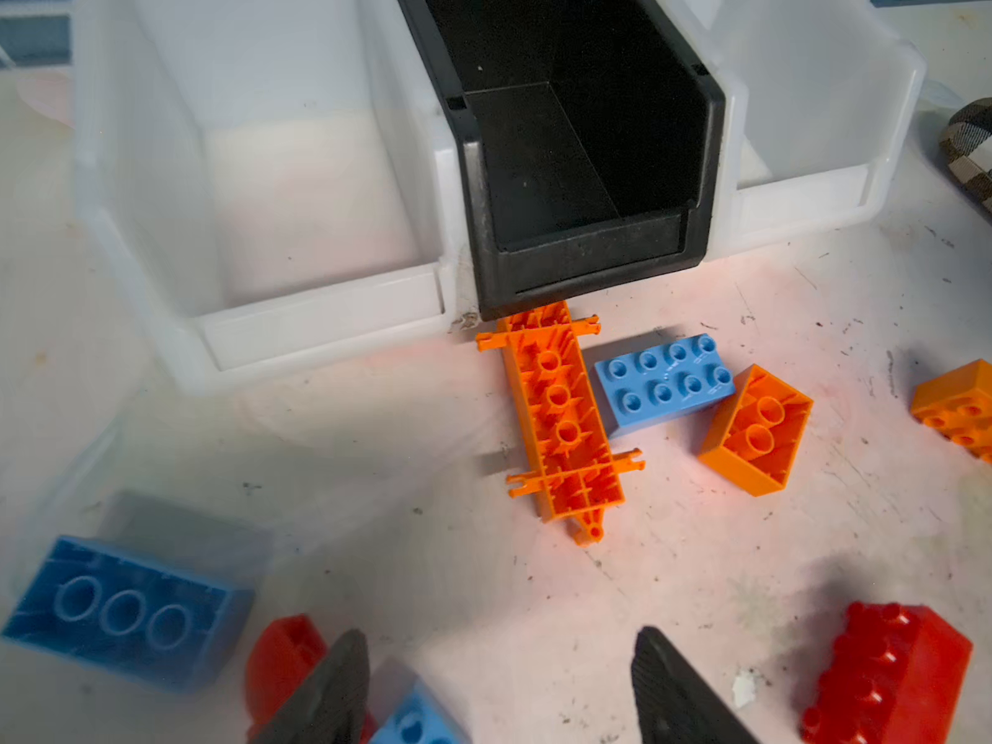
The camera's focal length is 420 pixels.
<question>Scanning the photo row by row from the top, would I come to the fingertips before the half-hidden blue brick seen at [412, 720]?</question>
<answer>yes</answer>
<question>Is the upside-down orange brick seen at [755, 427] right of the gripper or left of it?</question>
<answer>right</answer>
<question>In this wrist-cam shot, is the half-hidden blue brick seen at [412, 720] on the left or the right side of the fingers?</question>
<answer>left</answer>
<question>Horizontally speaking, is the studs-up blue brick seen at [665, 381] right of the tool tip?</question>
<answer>yes</answer>
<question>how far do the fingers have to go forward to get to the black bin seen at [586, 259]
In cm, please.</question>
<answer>13.8 centimetres</answer>
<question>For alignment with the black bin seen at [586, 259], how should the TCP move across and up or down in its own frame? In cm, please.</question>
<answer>right by 4.1 centimetres, up by 5.4 centimetres</answer>
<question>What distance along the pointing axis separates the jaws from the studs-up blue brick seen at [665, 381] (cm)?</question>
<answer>11.7 centimetres</answer>
